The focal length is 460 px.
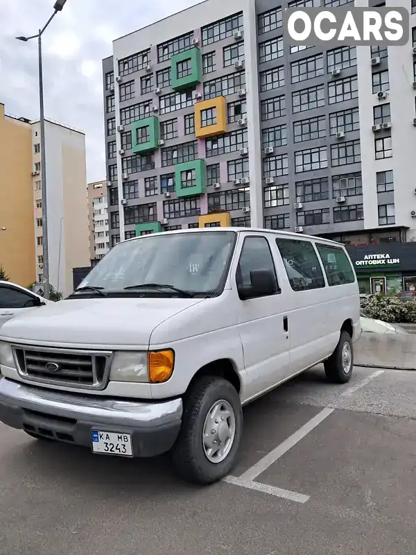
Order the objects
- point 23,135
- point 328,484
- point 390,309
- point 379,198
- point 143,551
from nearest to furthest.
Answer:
point 143,551
point 328,484
point 390,309
point 379,198
point 23,135

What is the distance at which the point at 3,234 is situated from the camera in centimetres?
5775

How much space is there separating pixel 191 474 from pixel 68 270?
62.0 meters

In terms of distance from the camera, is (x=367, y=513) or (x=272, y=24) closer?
(x=367, y=513)

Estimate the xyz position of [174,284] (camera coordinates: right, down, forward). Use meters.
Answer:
(-0.29, 0.06, 4.01)

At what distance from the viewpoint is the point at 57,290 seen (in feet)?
196

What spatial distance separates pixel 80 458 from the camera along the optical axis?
4105 mm

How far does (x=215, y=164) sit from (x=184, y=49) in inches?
486

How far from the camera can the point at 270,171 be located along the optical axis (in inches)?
1670

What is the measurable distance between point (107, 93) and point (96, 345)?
5582 centimetres

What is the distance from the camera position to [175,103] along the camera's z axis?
47.2 m

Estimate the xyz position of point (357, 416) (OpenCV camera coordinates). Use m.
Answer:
(1.65, 1.54, 5.10)

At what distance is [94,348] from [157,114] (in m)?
48.5

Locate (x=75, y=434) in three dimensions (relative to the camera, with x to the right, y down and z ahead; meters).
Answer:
(-0.93, 1.10, 3.23)

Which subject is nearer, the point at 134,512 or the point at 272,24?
the point at 134,512

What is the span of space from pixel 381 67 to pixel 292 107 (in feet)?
25.3

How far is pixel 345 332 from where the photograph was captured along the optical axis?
6562mm

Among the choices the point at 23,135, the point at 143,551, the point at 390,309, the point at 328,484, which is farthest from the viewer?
the point at 23,135

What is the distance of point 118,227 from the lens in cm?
5234

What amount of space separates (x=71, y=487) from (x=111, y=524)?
27.1 inches

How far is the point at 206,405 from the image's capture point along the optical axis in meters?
3.43

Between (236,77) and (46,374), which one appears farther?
(236,77)

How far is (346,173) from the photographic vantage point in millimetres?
38812
